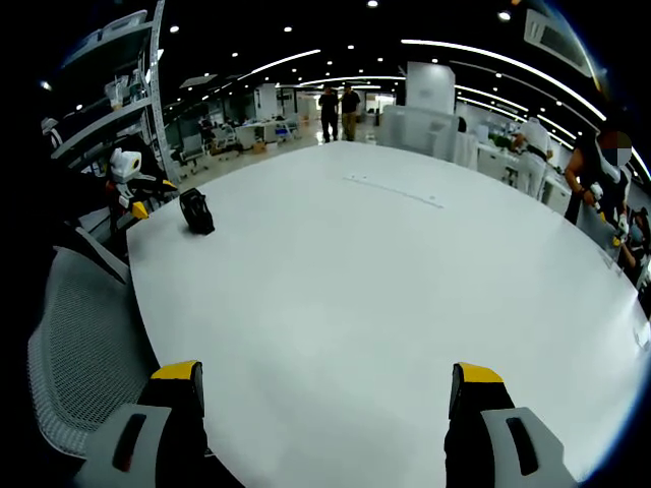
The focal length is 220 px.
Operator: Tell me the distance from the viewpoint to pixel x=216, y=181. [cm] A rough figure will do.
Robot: 64
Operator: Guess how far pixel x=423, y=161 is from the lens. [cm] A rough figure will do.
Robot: 73
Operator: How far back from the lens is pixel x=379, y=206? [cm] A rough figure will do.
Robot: 43
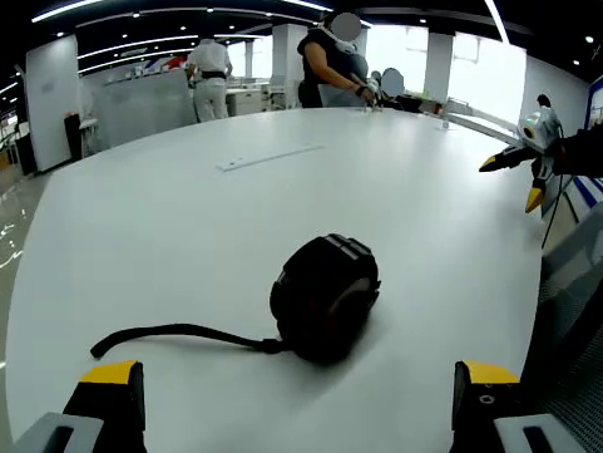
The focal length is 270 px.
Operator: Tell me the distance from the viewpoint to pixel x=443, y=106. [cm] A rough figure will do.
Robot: 426
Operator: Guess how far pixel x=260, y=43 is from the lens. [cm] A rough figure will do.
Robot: 569
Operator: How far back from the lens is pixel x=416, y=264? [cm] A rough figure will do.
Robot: 31
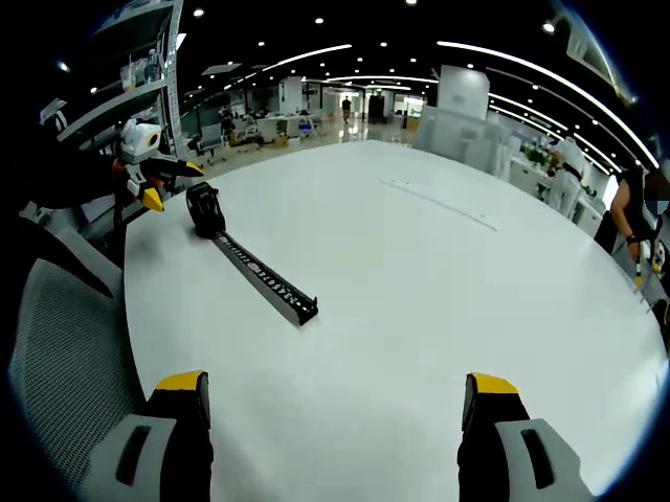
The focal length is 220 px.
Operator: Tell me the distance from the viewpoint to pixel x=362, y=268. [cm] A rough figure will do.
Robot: 27
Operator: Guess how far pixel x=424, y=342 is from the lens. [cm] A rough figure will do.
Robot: 19
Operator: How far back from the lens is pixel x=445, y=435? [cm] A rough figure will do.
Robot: 13
